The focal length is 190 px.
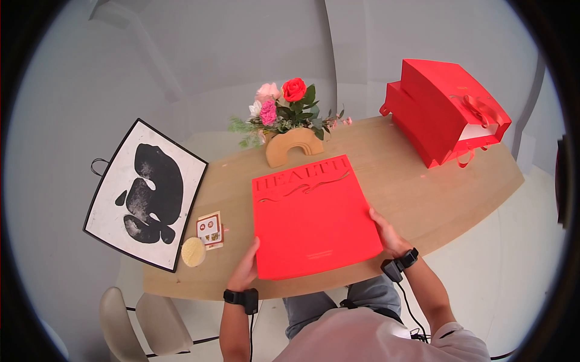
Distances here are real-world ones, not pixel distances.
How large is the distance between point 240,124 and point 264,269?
41.1 centimetres

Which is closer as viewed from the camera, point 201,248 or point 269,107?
point 269,107

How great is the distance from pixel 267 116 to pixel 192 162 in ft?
1.396

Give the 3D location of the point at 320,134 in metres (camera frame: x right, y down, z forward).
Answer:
(0.102, -0.150, 0.561)

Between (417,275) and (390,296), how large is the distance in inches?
10.29

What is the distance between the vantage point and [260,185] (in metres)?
0.529

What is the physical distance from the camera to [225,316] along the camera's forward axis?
13.97 inches

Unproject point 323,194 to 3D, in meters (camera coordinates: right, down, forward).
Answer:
(0.090, 0.031, 0.467)

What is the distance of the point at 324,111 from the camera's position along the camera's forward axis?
54.22 inches

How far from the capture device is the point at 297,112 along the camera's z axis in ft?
1.651

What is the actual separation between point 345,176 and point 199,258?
0.549 m

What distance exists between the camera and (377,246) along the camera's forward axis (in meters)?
0.361

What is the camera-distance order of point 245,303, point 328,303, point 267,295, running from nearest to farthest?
point 245,303
point 267,295
point 328,303

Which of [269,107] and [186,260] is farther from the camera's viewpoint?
[186,260]

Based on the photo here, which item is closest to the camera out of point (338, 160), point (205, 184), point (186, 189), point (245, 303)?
point (245, 303)

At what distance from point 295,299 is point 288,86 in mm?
674

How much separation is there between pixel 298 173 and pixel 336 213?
0.158 meters

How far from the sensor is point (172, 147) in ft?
2.134

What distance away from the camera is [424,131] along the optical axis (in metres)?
0.449

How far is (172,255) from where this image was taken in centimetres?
54.8

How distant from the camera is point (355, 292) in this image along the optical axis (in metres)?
0.579

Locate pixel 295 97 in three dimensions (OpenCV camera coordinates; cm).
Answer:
(1.7, -18.7, 37.9)
